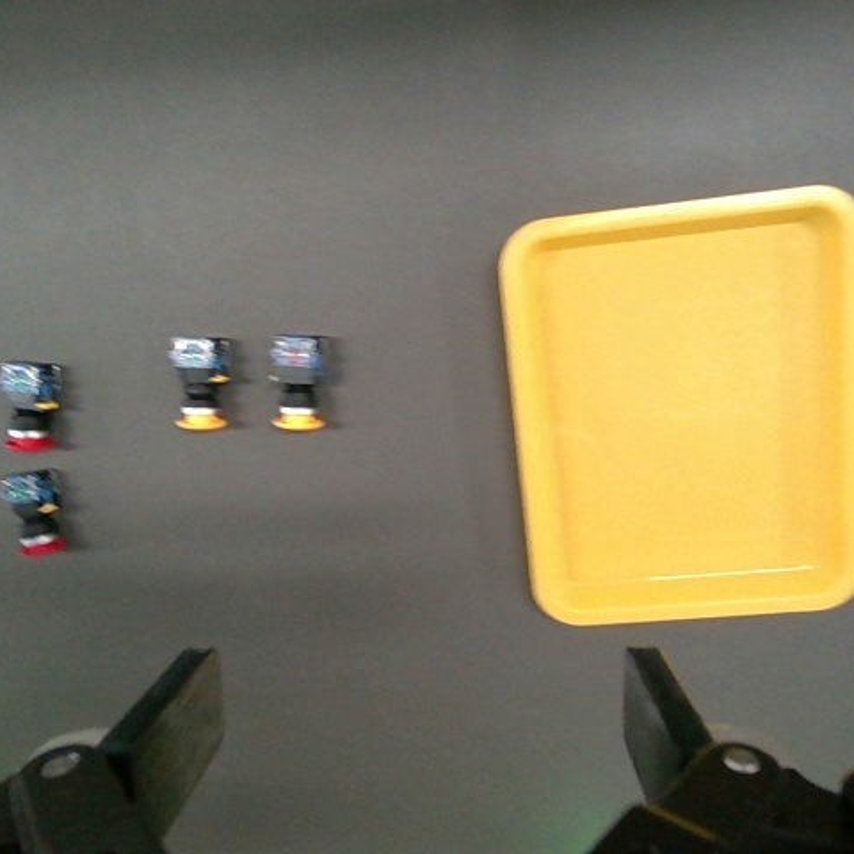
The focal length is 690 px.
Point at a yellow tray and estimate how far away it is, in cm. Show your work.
Location: (689, 401)
Endpoints: (679, 203), (711, 618)
Size in the image = √((711 - 679)² + (618 - 203)²) = 416 px
Physical size ≈ 33.5 cm
Distance = focal length · physical size / size in the image = 690 · 33.5 / 416 = 55.6 cm
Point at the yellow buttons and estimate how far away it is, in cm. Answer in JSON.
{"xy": [200, 383], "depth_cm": 57.8}
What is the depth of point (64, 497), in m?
0.645
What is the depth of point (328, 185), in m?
0.556
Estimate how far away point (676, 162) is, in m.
0.522
